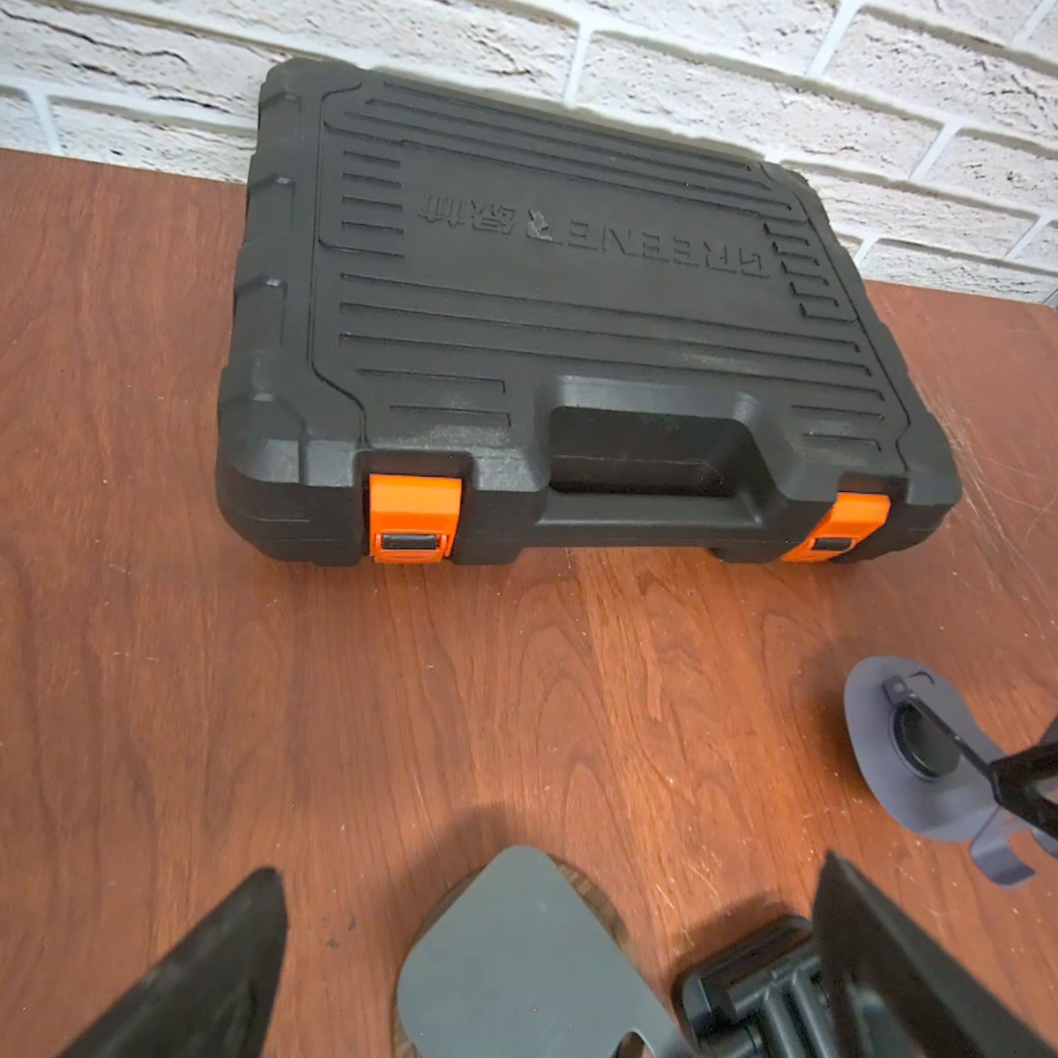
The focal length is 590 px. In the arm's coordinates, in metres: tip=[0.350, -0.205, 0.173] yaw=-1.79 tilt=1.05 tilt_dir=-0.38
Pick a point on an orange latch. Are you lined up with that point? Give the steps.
Orange latch: at (413, 509)
Going straight down, the gripper lands at: (454, 914)
Error right in the picture: about -0.031 m
Error up in the picture: about 0.131 m
Picture right, in the arm's axes = (cos(yaw), sin(yaw)) = (cos(-1.79), sin(-1.79)) = (-0.217, -0.976)
Picture up, in the arm's axes = (-sin(yaw), cos(yaw)) = (0.976, -0.217)
Move = error right * picture right + error up * picture up = -0.031 * (-0.217, -0.976) + 0.131 * (0.976, -0.217) = (0.135, 0.002) m
Target = tip + move = (0.350, -0.205) + (0.135, 0.002) = (0.485, -0.203) m
Distance to move = sqrt(0.135^2 + 0.002^2) = 0.135 m
Lined up (within 0.02 m)? 0.135 >= 0.02, so no
